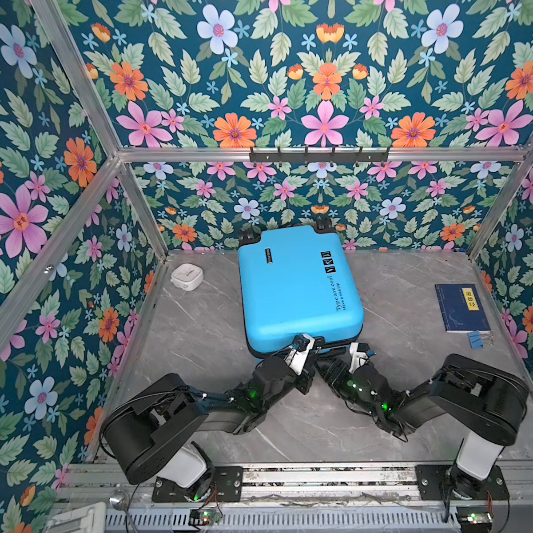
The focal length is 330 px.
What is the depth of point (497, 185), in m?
1.049
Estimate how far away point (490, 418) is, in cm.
46.4
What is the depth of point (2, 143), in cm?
62.0
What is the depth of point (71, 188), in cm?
79.3
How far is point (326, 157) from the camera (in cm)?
93.8
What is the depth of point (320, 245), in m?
0.939
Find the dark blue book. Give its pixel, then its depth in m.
(461, 306), 1.060 m
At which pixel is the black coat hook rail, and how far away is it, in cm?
(306, 157), 93.2 cm
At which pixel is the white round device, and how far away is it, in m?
(186, 276), 1.101 m
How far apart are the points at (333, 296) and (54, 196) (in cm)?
69.2
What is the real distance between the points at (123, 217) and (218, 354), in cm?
52.4
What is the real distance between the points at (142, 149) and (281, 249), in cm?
49.7
